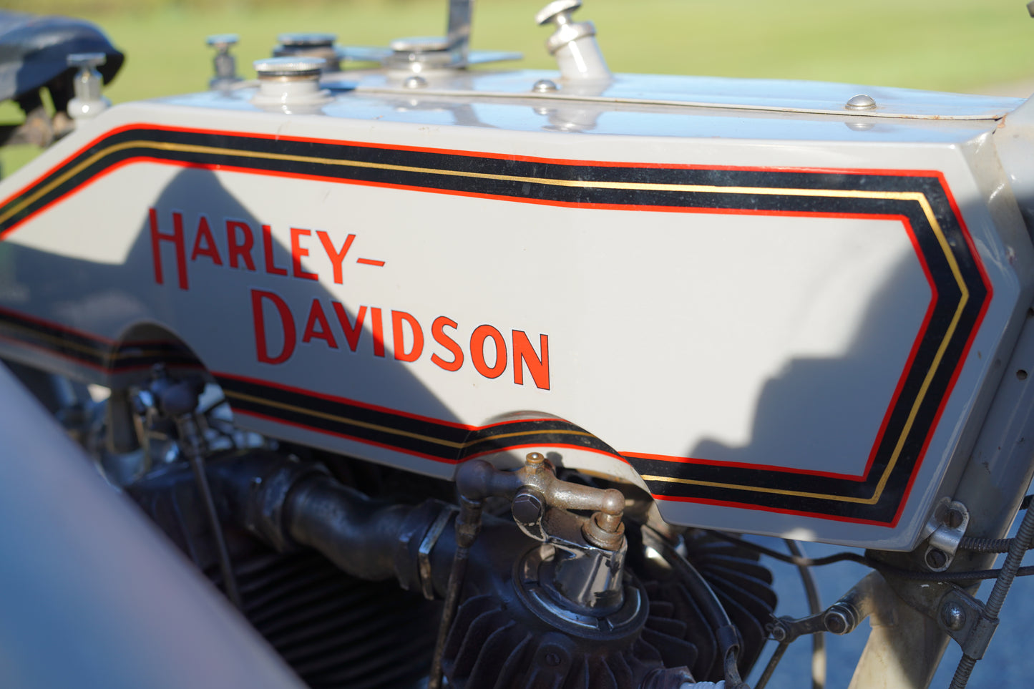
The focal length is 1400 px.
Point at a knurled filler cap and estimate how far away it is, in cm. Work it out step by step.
Pixel: (290, 81)
Edge pixels: (258, 83), (328, 91)
Apparent span = √((328 - 258)² + (91 - 83)²) = 70 px
True span ≈ 3.9 cm
Depth = focal length × true span / apparent span = 1400 × 3.9 / 70 = 78.0 cm
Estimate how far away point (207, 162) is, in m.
0.75
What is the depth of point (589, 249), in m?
0.65
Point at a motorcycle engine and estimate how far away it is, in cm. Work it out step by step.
Pixel: (434, 559)
Edge pixels: (88, 446), (760, 642)
Apparent span = √((760 - 88)² + (642 - 446)²) = 700 px
True span ≈ 38.4 cm
Depth = focal length × true span / apparent span = 1400 × 38.4 / 700 = 76.8 cm
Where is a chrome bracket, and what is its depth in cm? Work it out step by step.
Pixel: (964, 622)
Edge pixels: (944, 594), (987, 649)
Apparent span = √((987 - 944)² + (649 - 594)²) = 70 px
True span ≈ 3.2 cm
Depth = focal length × true span / apparent span = 1400 × 3.2 / 70 = 64.0 cm
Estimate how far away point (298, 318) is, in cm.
73.8
